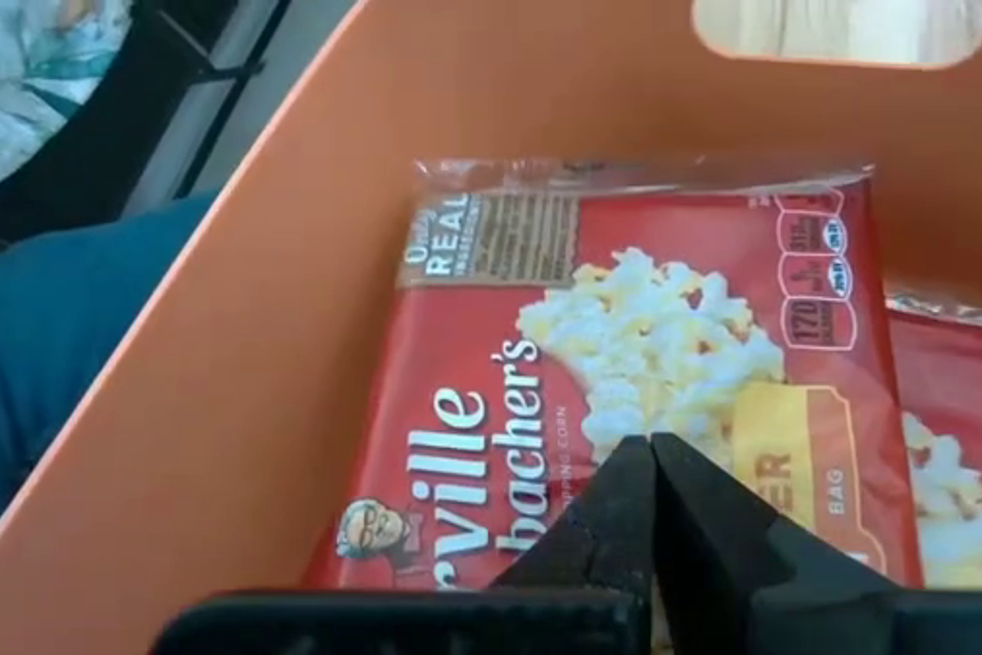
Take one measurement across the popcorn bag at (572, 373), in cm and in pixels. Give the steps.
Actual size ≈ 9.9 cm
Edges: (377, 376), (891, 369)
Apparent size = sqrt((891 - 377)^2 + (376 - 369)^2) = 514 px
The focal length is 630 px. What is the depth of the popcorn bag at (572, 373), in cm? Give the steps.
Distance = focal length * actual size / apparent size = 630 * 9.9 / 514 = 12.1 cm
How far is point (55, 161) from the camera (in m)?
1.570
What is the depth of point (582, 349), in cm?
12.6
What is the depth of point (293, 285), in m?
0.136
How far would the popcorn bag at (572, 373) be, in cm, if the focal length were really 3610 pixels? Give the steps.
Distance = focal length * actual size / apparent size = 3610 * 9.9 / 514 = 69.5 cm
